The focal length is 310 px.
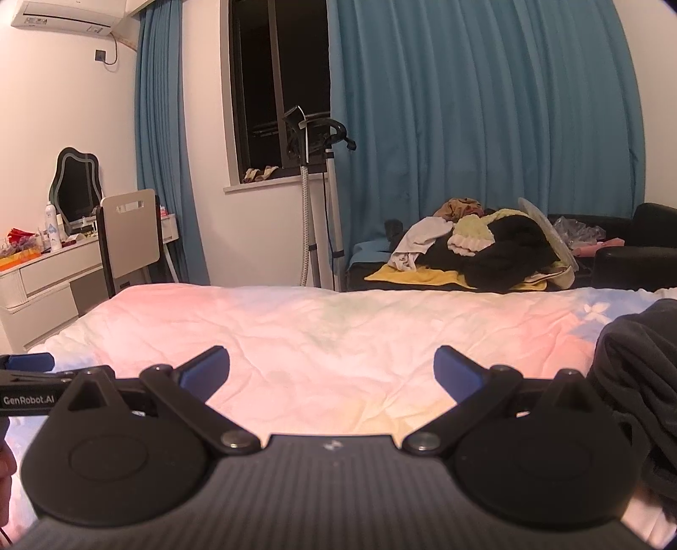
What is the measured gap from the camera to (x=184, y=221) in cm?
183.3

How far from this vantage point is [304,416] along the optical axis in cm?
32.6

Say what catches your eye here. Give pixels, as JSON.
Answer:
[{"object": "crumpled dark garment", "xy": [639, 372]}]

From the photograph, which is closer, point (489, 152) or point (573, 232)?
point (573, 232)

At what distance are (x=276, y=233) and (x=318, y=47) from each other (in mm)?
1124

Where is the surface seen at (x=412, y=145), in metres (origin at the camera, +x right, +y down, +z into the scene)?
(0.369, -0.603, 1.353)

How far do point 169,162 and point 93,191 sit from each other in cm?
52.6

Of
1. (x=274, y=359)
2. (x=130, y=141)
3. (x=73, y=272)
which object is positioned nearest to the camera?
(x=274, y=359)

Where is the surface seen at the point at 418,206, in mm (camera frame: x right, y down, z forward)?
(408, -329, 1445)

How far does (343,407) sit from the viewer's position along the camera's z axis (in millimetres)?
332

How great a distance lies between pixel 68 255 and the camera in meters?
1.042

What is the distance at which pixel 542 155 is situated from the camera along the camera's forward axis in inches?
45.65

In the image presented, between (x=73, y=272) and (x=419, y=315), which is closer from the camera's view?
(x=419, y=315)

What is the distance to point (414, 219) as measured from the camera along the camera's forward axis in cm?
146.9

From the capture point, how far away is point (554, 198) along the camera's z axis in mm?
1230

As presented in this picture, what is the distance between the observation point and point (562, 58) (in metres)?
0.951

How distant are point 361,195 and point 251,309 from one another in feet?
3.560

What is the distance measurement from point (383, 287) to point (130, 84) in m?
2.166
